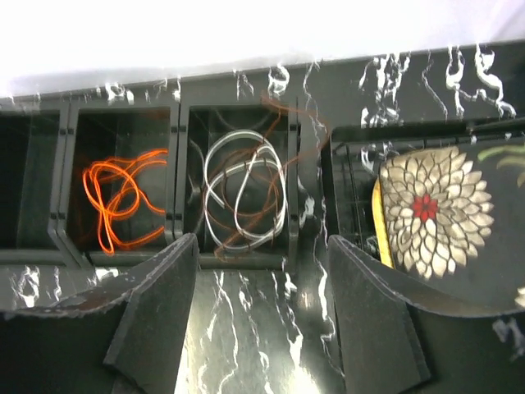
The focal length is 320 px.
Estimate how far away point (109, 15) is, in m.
0.302
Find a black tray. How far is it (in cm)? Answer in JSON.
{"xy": [99, 123], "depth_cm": 37.3}
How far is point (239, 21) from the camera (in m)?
0.327
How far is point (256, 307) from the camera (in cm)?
37.1
